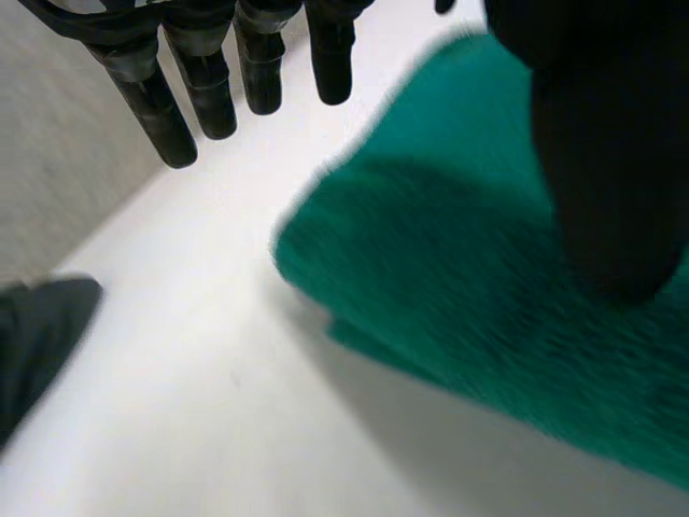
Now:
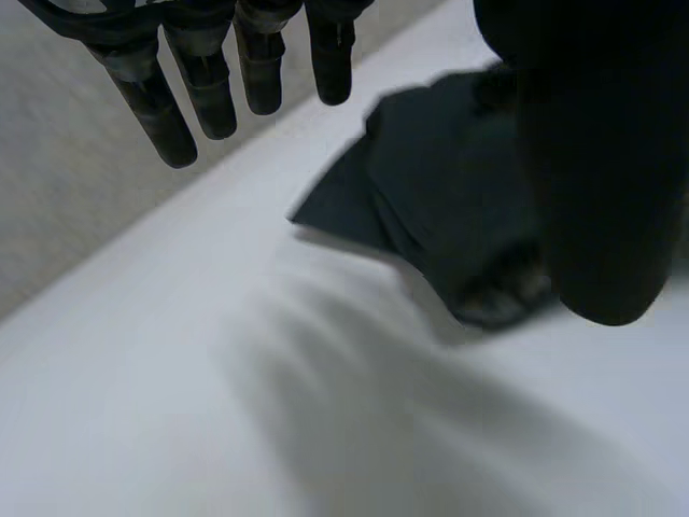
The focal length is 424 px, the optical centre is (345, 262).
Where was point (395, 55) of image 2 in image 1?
out of view
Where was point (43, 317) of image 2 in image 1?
hidden
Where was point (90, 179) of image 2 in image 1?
[80, 157]
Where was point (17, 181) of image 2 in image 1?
[8, 166]
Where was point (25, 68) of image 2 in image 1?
out of view
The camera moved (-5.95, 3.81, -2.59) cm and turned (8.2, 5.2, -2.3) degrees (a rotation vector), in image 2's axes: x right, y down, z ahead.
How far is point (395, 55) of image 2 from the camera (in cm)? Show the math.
Match in image 1: out of view, so can't triangulate
Depth ~ 77.1 cm
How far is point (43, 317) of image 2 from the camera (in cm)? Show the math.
Match in image 1: hidden, so can't triangulate
Depth ~ 53.6 cm
